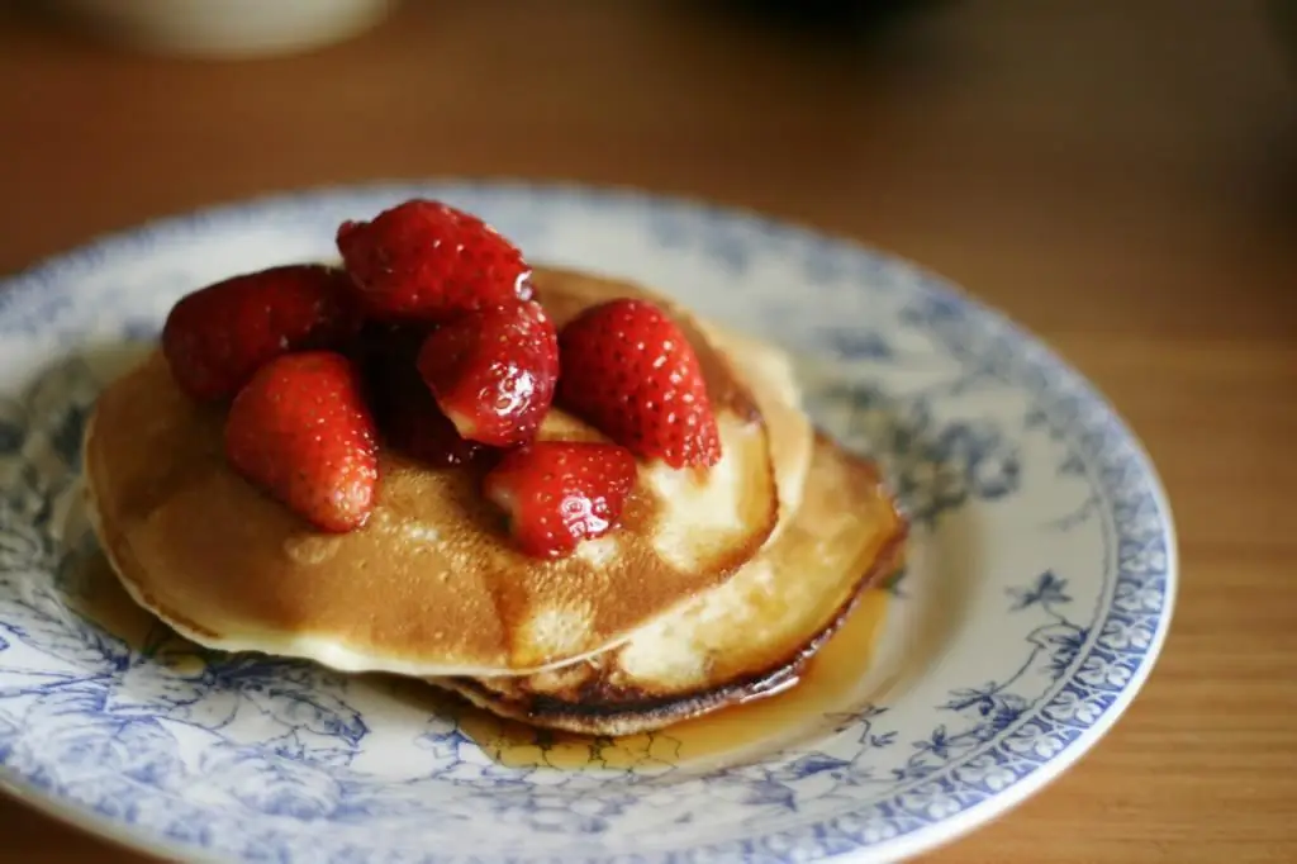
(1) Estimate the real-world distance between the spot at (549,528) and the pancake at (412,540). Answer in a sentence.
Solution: As the crow flies, the spot at (549,528) to the pancake at (412,540) is 0.02 m.
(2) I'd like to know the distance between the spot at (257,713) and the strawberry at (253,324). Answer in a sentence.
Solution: The spot at (257,713) and the strawberry at (253,324) are 0.06 m apart.
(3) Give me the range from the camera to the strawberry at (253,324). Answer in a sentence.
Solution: The z-distance from the camera to the strawberry at (253,324) is 0.34 m.
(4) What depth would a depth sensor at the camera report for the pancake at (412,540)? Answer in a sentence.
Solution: Seen from the camera, the pancake at (412,540) lies at a depth of 0.32 m.
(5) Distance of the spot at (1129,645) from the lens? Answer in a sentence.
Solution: The picture puts the spot at (1129,645) at a depth of 0.33 m.
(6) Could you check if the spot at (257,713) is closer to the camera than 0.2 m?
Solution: No.
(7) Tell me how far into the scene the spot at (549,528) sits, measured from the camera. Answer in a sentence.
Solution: The estimated depth of the spot at (549,528) from the camera is 0.32 m.
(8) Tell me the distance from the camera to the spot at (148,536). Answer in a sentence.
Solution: Relative to the camera, the spot at (148,536) sits at a depth of 0.33 m.
